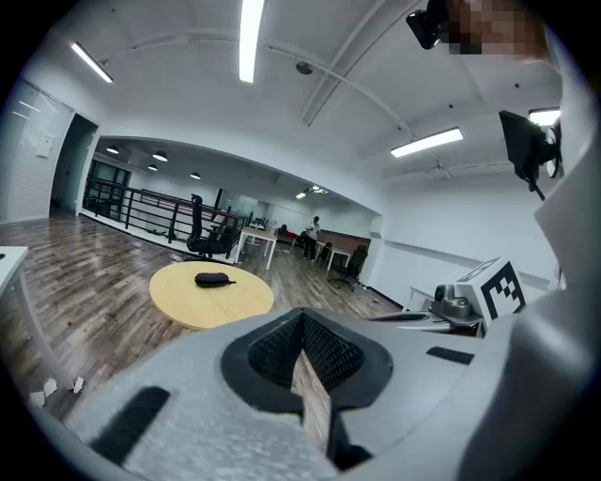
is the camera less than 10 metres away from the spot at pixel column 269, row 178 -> Yes.
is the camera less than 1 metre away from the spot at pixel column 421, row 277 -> No.
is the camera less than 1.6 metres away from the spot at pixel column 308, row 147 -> No.
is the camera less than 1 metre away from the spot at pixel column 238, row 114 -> No.
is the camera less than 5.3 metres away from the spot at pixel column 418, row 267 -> Yes.
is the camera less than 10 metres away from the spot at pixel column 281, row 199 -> Yes.
